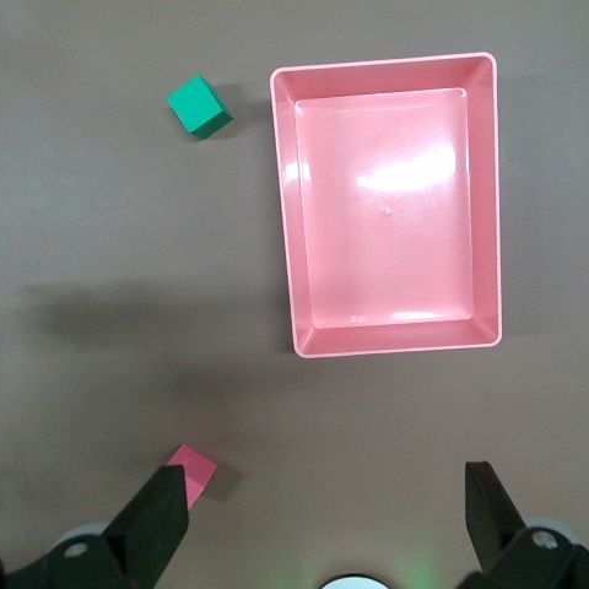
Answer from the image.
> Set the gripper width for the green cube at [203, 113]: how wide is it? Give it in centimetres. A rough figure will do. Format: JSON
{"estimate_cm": 5}
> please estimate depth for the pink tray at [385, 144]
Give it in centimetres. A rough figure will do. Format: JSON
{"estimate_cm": 60}
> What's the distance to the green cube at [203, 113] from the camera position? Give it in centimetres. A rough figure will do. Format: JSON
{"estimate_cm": 56}
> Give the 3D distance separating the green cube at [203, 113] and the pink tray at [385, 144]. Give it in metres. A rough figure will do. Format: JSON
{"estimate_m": 0.22}
